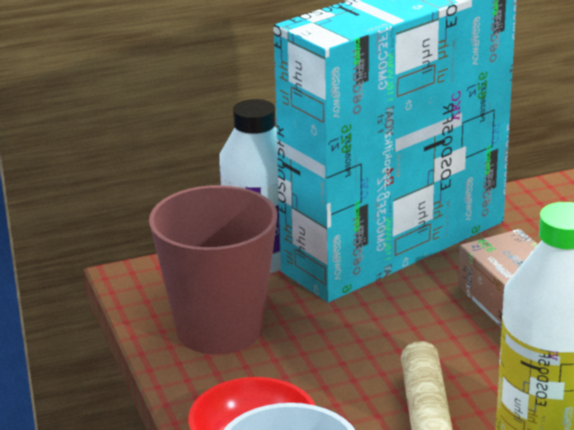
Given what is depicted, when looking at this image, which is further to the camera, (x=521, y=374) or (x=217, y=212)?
(x=217, y=212)

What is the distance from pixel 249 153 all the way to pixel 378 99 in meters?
0.105

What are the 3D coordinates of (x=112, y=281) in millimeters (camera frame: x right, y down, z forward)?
(-128, 49, 1103)

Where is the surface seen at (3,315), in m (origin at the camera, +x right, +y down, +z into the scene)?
(-0.449, 0.160, 2.374)

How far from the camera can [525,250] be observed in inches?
41.68

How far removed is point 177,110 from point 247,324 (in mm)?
479

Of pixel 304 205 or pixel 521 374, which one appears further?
pixel 304 205

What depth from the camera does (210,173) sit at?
4.915 ft

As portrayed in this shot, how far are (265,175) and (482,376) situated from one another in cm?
21.2

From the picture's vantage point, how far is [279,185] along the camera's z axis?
1071mm

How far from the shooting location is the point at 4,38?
1357 mm

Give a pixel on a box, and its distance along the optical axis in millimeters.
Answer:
(389,134), 1042 millimeters

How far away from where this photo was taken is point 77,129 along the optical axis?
1425 mm

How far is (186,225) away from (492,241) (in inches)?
8.61

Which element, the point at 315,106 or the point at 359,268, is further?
the point at 359,268

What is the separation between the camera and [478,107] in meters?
1.091

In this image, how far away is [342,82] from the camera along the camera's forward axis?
993 millimetres

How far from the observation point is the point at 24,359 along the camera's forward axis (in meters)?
2.269
